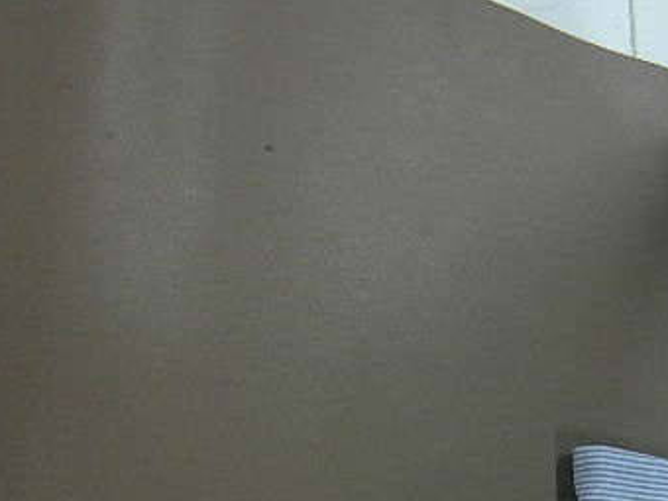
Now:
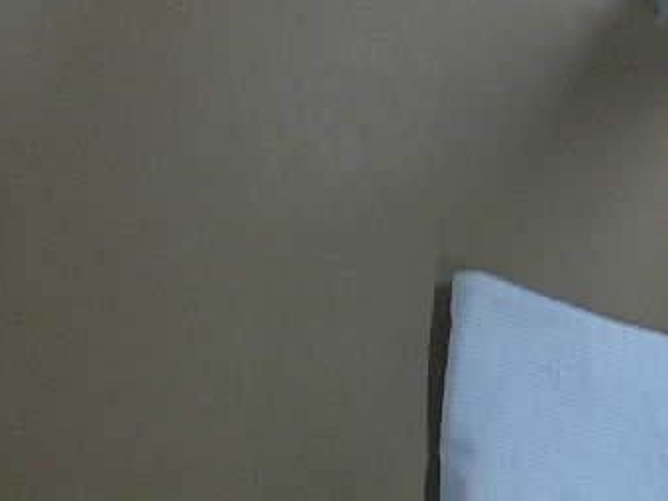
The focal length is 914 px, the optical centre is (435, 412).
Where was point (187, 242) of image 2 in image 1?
[320, 464]
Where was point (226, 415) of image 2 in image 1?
out of view
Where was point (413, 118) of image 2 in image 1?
[517, 296]
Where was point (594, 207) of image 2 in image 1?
out of view
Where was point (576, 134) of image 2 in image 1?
out of view
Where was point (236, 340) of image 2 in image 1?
out of view
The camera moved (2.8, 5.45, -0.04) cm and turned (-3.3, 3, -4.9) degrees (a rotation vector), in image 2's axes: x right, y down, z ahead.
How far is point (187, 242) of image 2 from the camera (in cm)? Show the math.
Match in image 1: (320, 464)
Lens distortion: small
With the camera's turn undone = (320, 464) rotated by (3.3, -3, 4.9) degrees = (269, 399)
Shift in y = 399 - 242 = 157 px
Pixels from centre = 399 - 412 = -13 px
Depth = (focal length * move down - pixels from centre * move ahead) / shift = (914 * 5.45 - (-13) * (-0.04)) / 157 = (4981.3 - 0.52) / 157 = 4980.78 / 157 = 31.7 cm
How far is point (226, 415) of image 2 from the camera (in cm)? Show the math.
Match in image 1: out of view, so can't triangulate
Depth by eye: about 31.2 cm
